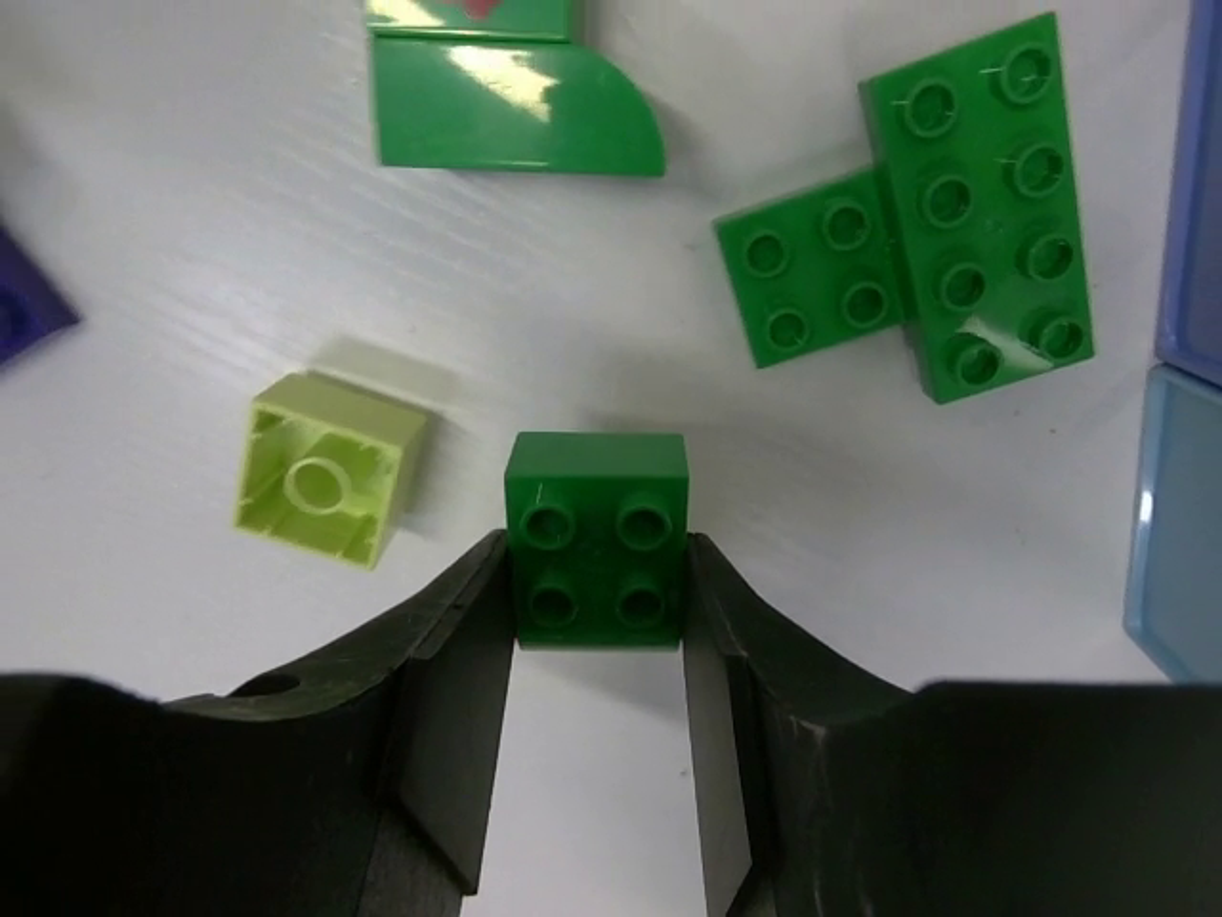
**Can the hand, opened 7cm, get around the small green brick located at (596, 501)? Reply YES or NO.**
YES

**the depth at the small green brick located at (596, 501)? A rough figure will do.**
Somewhere near 5in.

